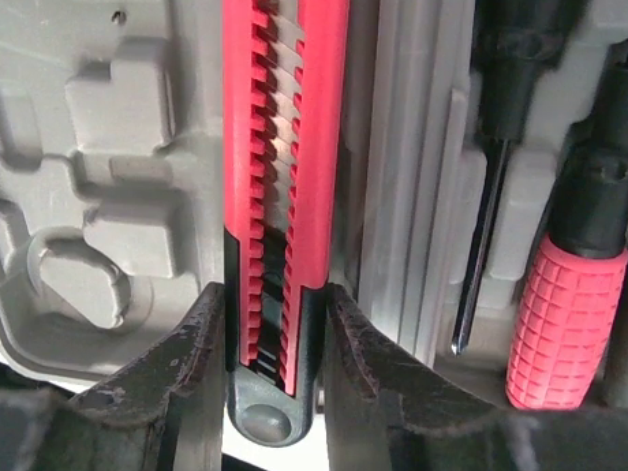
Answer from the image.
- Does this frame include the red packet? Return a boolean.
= False
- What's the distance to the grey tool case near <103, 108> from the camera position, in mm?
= 131
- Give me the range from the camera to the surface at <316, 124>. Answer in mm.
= 106
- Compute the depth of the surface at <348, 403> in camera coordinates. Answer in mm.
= 84
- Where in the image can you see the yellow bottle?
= No yellow bottle in view
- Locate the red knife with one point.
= <287, 108>
